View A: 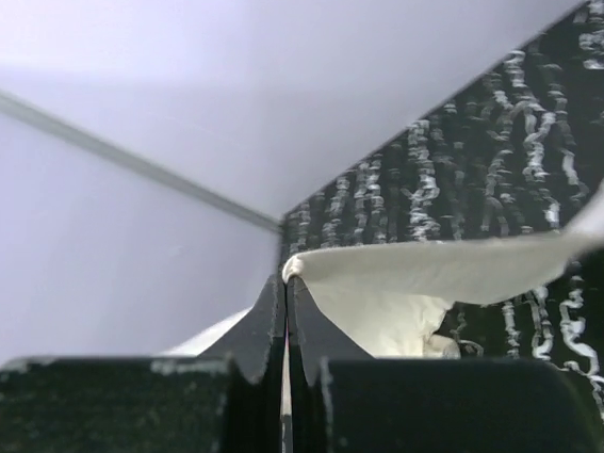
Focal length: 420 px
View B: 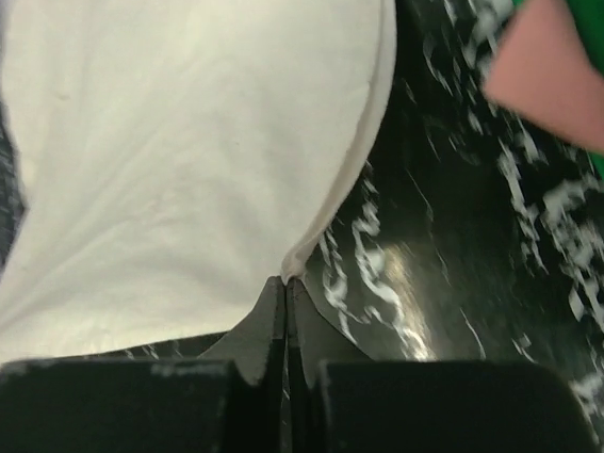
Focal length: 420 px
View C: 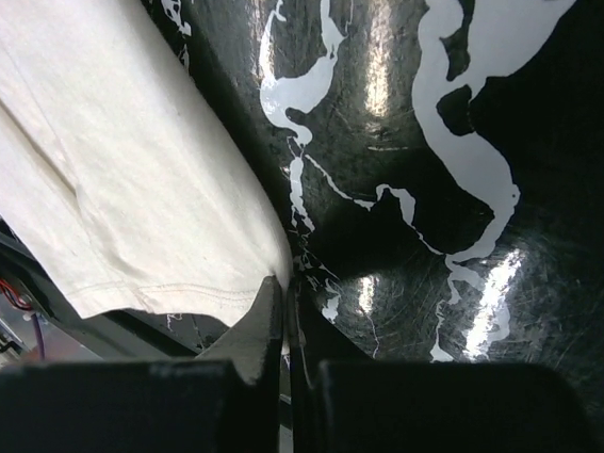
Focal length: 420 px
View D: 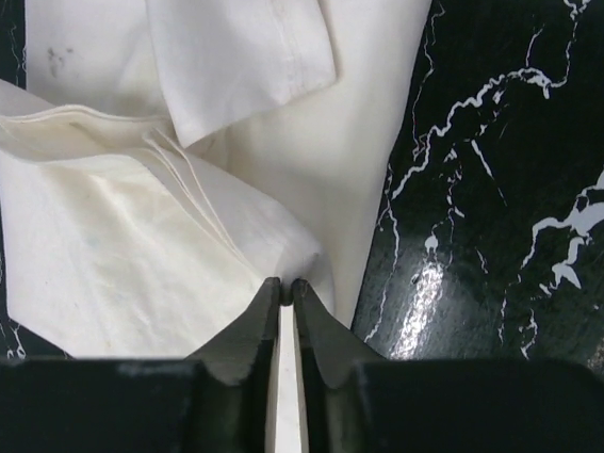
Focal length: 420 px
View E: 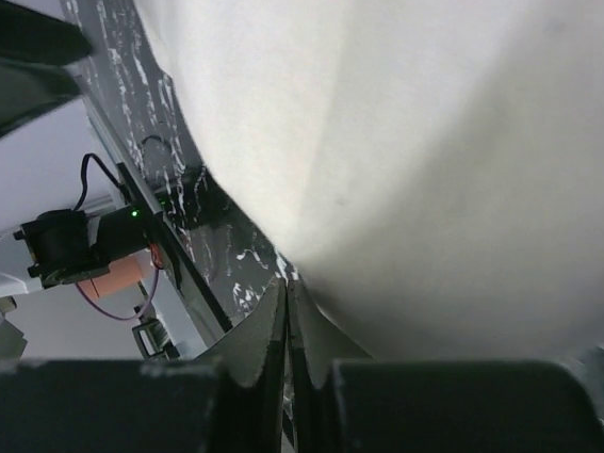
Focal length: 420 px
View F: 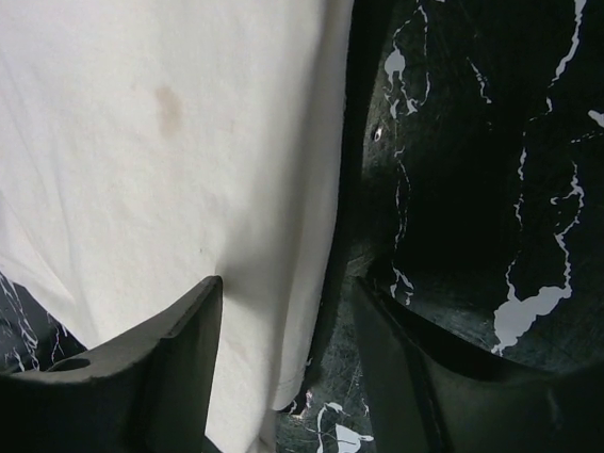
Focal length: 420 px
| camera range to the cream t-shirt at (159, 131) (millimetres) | 139 |
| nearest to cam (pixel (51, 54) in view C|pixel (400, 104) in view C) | pixel (400, 104) in view C |
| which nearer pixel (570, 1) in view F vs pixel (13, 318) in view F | pixel (570, 1) in view F |
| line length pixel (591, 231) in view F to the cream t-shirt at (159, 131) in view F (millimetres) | 132 |
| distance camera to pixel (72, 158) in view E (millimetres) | 789 |
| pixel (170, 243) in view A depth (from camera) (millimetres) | 1056 |
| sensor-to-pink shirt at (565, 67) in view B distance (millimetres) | 206 |
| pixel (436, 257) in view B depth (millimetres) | 314 |
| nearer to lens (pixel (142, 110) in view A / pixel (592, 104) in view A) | pixel (592, 104) in view A |
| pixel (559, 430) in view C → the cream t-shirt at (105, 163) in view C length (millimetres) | 157 |
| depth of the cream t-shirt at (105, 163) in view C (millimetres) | 152 |
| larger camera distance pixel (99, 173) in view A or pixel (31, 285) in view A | pixel (99, 173) in view A |
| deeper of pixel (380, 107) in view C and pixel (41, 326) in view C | pixel (41, 326) in view C |
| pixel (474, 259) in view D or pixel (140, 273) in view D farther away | pixel (140, 273) in view D |
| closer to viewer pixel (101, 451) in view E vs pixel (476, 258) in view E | pixel (101, 451) in view E |
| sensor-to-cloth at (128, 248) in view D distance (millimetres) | 247 |
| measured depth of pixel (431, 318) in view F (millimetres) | 146 |
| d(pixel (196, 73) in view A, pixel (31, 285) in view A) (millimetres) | 551 |
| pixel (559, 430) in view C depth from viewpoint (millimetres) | 31 |
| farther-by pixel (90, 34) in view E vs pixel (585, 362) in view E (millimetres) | 352 |
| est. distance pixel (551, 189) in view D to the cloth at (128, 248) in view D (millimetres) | 222 |
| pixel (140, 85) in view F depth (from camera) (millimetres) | 135 |
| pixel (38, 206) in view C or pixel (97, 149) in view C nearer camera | pixel (97, 149) in view C |
